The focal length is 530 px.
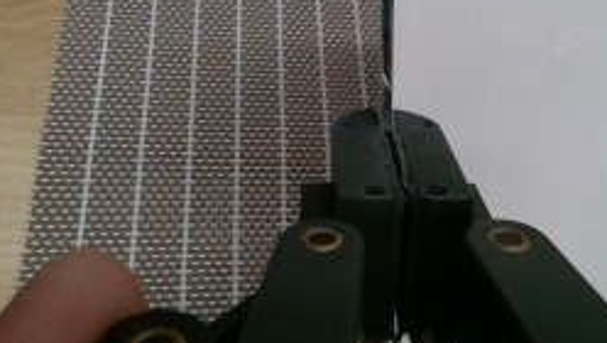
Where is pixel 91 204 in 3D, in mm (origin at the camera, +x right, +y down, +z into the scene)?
(-53, 8, 138)

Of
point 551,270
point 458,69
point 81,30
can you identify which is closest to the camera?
point 551,270

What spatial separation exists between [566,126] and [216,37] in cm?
10.3

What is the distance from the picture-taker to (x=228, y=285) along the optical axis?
0.450ft

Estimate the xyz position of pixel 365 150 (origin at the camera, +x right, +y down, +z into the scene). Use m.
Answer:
(0.011, -0.004, 0.090)

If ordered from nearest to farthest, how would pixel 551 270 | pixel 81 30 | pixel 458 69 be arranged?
pixel 551 270, pixel 458 69, pixel 81 30

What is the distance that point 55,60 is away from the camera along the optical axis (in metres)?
0.149

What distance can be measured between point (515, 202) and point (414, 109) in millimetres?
35

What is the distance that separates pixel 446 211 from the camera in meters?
0.076

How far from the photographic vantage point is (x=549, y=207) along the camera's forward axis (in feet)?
0.441

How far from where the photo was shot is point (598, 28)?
0.143 m

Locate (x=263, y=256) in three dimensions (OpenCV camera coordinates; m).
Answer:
(-0.010, 0.022, 0.141)

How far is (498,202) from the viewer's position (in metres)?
0.131

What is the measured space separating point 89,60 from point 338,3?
7.8 cm

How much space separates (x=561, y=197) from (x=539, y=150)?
0.044 ft

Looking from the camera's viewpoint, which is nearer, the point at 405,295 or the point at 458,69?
the point at 405,295

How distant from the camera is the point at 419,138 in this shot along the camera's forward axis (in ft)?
0.309

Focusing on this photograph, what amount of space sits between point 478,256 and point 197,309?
0.085 m

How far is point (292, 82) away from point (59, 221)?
0.072 meters

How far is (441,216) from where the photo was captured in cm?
7.7

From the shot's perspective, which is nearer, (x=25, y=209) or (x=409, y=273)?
(x=409, y=273)

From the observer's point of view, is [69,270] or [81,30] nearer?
[69,270]

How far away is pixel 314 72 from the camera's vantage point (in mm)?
160
